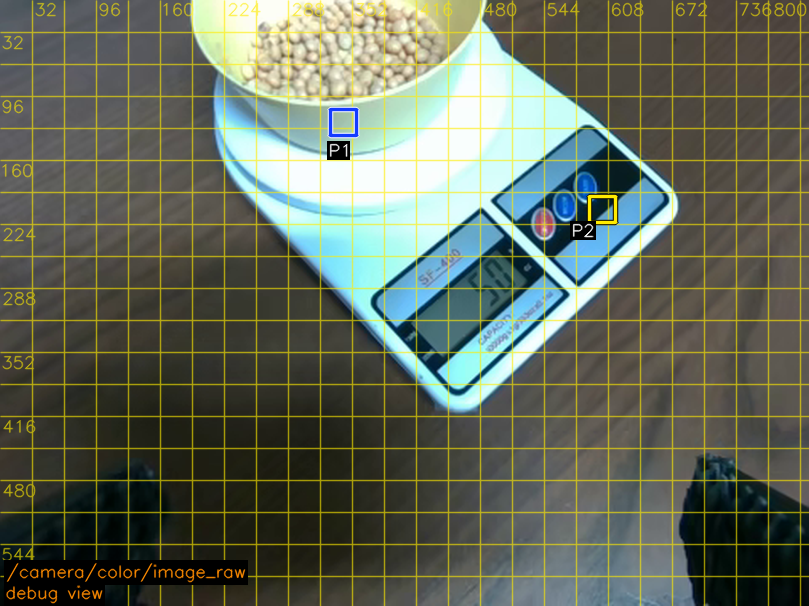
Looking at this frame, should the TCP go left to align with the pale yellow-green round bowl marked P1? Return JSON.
{"estimate": true}
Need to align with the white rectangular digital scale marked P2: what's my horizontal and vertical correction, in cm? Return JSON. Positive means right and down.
{"right_cm": 8.0, "down_cm": -0.1}
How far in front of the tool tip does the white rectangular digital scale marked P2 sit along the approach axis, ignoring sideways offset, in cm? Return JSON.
{"estimate_cm": 17.4}
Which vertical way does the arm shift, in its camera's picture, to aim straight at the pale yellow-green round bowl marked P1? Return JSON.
{"estimate": "up"}
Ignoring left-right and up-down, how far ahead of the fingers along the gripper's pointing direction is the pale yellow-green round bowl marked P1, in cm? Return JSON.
{"estimate_cm": 14.7}
